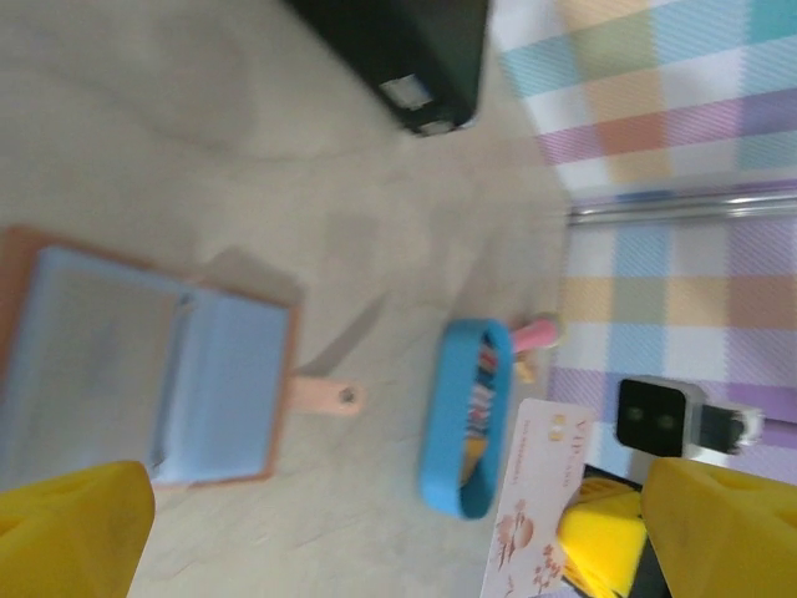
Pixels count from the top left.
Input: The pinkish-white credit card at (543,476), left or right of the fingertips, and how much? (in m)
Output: Looks like 0.065 meters right.
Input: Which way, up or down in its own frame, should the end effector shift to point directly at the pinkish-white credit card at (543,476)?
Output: Move down.
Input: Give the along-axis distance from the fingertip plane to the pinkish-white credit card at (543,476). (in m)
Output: About 0.088 meters.
